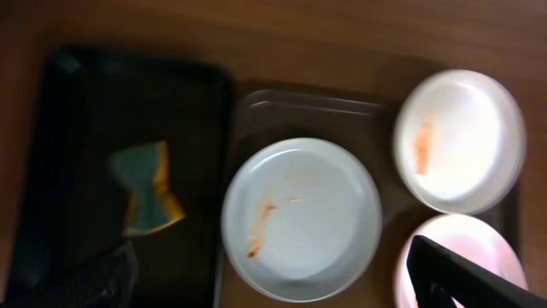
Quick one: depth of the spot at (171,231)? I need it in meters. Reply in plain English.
The spot at (171,231) has a depth from the camera of 0.314m.
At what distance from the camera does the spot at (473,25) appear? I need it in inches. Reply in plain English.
The spot at (473,25) sits 16.6in from the camera.
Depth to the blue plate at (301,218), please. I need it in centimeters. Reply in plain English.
The camera sees the blue plate at (301,218) at a depth of 34.0cm.
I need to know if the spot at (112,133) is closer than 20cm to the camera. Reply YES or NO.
NO.
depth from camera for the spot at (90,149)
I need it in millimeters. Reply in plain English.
The estimated depth of the spot at (90,149) from the camera is 307mm.
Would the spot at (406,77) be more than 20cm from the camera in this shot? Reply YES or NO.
YES.
